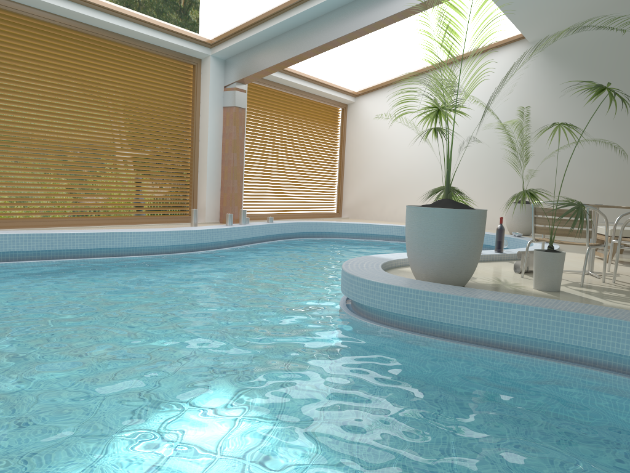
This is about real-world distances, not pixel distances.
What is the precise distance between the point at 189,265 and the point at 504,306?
4192 millimetres

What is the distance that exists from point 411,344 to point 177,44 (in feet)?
24.5

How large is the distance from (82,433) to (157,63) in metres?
8.45

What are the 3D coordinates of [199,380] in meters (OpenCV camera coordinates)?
(-0.60, 0.74, 2.80)

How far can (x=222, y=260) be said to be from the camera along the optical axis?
726cm

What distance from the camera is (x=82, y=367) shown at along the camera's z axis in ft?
9.51

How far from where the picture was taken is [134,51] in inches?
356

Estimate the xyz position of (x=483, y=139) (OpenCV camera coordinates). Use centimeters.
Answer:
(388, -223, 1255)

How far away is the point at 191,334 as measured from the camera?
3.63m

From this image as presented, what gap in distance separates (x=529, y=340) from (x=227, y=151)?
770cm

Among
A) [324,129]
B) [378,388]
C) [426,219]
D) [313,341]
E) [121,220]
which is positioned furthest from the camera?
[324,129]

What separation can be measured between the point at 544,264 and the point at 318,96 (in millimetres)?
9703

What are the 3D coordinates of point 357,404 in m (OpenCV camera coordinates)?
(0.20, 0.80, 2.58)

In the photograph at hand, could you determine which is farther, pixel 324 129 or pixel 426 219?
pixel 324 129

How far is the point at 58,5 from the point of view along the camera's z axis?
7448 mm

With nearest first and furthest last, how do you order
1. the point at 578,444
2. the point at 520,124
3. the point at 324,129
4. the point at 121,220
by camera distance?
the point at 578,444
the point at 121,220
the point at 520,124
the point at 324,129

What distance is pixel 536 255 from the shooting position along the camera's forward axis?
453 centimetres

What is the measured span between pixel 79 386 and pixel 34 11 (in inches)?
261

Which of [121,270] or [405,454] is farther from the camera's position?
[121,270]

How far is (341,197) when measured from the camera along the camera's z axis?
14.6 metres

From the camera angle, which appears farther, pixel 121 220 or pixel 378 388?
pixel 121 220

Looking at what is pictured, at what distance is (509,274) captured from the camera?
535 cm

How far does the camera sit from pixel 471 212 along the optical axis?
4254 mm
